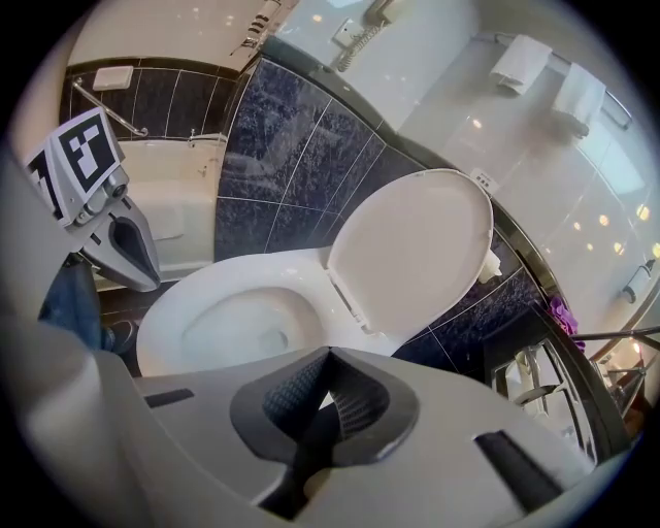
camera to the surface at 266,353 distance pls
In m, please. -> 0.436 meters
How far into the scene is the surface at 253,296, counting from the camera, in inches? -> 16.4 inches
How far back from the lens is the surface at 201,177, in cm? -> 48.2 centimeters
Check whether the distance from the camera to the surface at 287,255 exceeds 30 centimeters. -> yes
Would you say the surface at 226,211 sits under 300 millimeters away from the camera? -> no
